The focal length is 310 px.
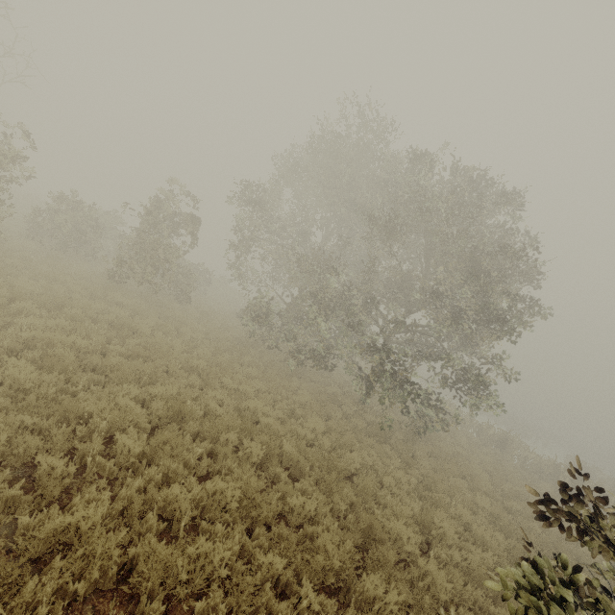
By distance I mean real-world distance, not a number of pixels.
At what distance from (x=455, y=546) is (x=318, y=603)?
16.7 ft

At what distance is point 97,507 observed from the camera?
14.5 feet

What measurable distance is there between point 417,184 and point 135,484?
13715 millimetres

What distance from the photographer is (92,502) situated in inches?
174

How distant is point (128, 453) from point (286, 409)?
19.4 ft

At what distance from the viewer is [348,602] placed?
16.0ft

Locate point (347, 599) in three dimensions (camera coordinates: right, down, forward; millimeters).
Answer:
(623, 4557, 4805)

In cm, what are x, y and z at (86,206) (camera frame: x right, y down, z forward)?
(-1265, -582, 1764)

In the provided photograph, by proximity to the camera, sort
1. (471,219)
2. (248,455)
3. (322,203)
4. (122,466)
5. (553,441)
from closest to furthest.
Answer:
(122,466), (248,455), (471,219), (322,203), (553,441)

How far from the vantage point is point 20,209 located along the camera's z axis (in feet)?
79.6

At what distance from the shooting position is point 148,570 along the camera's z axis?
3.76 metres

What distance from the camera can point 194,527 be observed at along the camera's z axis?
16.2 ft

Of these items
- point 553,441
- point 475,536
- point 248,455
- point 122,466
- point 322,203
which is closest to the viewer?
point 122,466

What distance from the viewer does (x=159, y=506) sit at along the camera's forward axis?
4781 mm

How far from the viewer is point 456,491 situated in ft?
34.0

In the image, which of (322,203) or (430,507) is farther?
(322,203)

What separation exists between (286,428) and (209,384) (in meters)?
2.97

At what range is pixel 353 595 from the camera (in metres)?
4.67

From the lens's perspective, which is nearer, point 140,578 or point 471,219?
point 140,578

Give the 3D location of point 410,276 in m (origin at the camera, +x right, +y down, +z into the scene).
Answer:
(5.37, -1.62, 15.98)

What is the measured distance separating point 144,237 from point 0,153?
18.9ft

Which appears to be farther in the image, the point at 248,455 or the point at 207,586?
the point at 248,455

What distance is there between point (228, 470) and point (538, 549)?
936 centimetres
